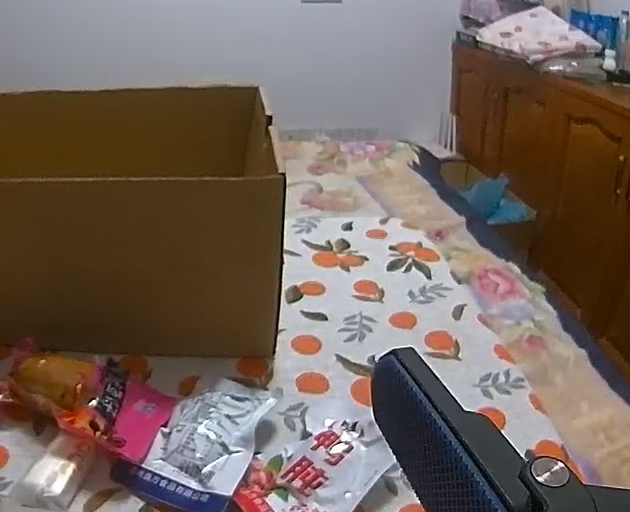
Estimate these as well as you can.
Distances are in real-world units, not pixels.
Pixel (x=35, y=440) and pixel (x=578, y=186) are 1.61 metres apart.
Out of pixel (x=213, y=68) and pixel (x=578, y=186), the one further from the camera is pixel (x=213, y=68).
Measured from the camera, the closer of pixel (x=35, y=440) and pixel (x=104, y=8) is pixel (x=35, y=440).
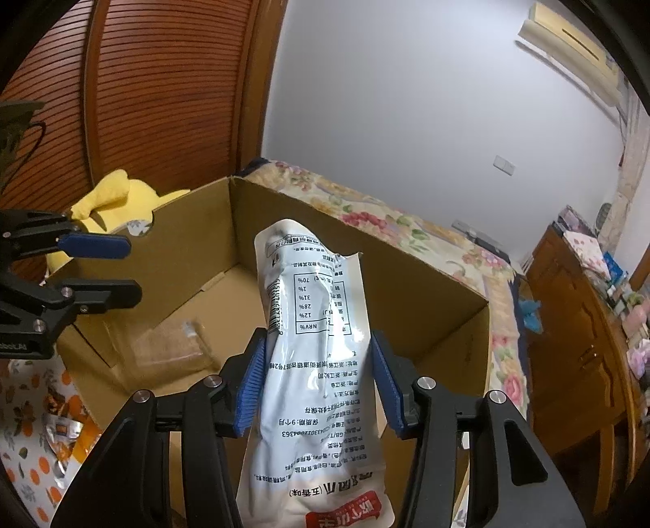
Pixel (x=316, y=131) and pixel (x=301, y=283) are 2.02 metres apart.
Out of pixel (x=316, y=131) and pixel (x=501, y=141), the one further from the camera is pixel (x=316, y=131).
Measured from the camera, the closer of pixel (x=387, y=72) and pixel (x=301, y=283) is pixel (x=301, y=283).
